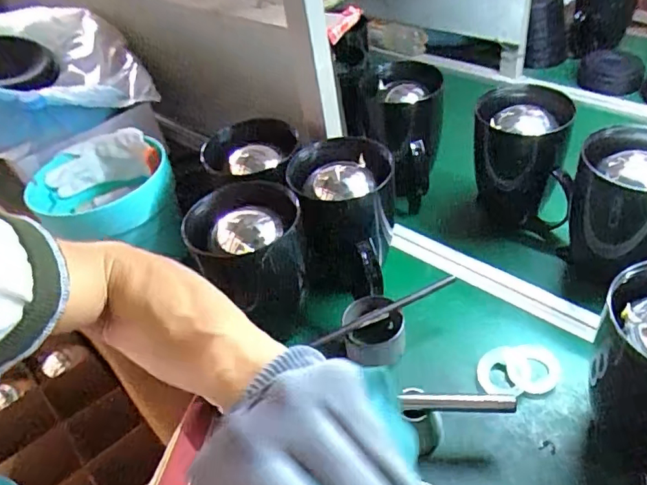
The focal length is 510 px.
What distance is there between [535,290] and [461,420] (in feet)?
0.776

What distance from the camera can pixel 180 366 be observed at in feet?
1.072

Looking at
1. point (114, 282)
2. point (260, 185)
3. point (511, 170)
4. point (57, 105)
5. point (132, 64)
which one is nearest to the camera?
point (114, 282)

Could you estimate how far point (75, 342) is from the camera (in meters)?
1.052

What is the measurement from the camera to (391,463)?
0.624 feet

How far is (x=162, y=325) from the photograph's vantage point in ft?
1.127

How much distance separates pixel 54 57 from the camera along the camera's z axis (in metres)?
0.961

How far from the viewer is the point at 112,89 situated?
898mm

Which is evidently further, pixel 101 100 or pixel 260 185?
pixel 101 100

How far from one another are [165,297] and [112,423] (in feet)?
2.173

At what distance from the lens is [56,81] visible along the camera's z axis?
93.7cm

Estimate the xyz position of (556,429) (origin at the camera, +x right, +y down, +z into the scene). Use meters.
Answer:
(0.252, 0.202, 0.533)

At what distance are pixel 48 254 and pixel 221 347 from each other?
0.123 meters

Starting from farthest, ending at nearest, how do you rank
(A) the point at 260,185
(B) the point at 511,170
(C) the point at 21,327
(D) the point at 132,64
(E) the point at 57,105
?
(D) the point at 132,64 > (E) the point at 57,105 > (B) the point at 511,170 > (A) the point at 260,185 > (C) the point at 21,327

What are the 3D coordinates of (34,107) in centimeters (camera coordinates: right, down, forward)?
(-45.3, -21.4, 84.1)

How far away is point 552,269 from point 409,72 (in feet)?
1.263

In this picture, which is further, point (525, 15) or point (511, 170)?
point (525, 15)

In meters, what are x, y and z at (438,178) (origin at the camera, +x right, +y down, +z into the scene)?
(0.186, -0.102, 0.806)

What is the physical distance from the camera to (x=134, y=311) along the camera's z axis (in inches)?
14.08

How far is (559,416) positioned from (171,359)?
16.88 inches

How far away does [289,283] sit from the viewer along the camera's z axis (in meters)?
0.622

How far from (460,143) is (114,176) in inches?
21.04
